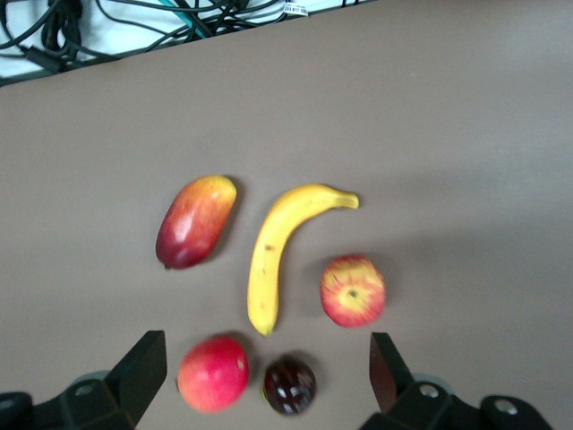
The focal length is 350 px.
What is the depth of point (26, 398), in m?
0.099
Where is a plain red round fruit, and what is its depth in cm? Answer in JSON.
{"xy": [213, 373], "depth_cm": 36.8}
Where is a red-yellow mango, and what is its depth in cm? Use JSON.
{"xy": [194, 221], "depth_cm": 37.1}
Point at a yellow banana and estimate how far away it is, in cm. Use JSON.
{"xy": [273, 246], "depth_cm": 37.8}
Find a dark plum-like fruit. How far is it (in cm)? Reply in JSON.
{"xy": [288, 384], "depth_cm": 37.1}
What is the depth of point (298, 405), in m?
0.371
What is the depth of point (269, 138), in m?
0.411
